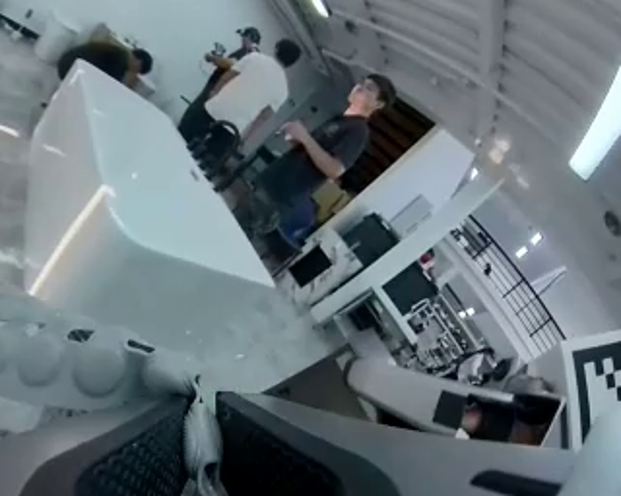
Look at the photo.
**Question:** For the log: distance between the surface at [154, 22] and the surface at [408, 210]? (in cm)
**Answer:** My estimate is 469.8 cm.

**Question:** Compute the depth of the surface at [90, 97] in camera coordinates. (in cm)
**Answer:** Looks like 86.3 cm.

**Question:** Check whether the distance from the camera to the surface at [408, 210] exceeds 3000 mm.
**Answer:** yes

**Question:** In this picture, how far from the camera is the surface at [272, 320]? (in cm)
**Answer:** 240.5 cm or so.

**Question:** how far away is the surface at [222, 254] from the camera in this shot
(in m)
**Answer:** 0.931 m.

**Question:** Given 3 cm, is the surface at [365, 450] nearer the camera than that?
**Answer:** no

